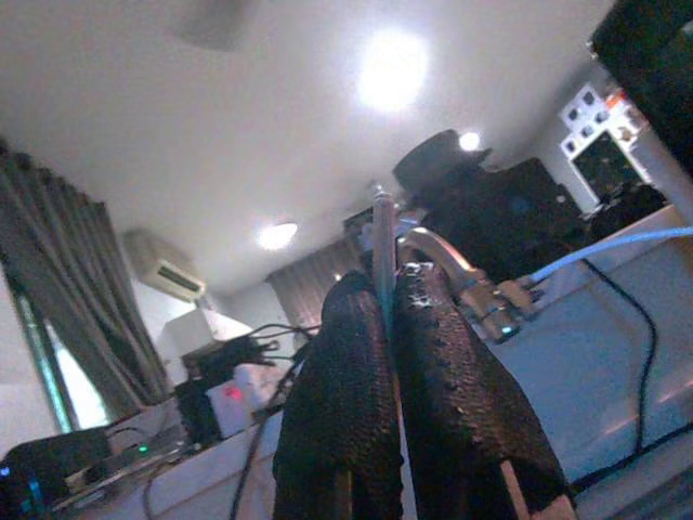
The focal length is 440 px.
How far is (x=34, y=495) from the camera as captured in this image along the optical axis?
522mm

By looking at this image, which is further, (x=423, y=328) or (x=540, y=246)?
(x=540, y=246)

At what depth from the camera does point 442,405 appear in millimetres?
61

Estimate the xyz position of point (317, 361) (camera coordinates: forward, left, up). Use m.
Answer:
(0.070, 0.005, -0.016)

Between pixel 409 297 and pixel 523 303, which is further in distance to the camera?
pixel 523 303

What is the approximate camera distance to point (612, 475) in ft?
1.558

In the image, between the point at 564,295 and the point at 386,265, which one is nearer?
the point at 386,265

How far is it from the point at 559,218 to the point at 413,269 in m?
0.589

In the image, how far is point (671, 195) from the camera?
18.68 inches

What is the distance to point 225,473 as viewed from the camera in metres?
0.464

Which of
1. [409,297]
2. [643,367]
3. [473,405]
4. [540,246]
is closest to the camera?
[473,405]

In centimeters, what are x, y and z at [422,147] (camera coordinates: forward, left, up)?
(70.5, -11.7, 17.9)

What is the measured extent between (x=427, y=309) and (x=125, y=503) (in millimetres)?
525

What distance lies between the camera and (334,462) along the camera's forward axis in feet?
0.190

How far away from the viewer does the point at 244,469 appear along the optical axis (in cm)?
44.6

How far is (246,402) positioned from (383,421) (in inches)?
19.19

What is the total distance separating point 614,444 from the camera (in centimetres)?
48.7

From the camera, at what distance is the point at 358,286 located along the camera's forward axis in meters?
0.087

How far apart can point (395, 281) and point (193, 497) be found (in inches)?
19.05

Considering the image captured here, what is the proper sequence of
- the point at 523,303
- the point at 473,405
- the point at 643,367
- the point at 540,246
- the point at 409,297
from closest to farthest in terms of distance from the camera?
the point at 473,405 < the point at 409,297 < the point at 523,303 < the point at 643,367 < the point at 540,246

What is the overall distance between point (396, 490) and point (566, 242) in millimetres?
607

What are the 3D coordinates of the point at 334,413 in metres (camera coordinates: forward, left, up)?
(0.062, 0.002, -0.022)
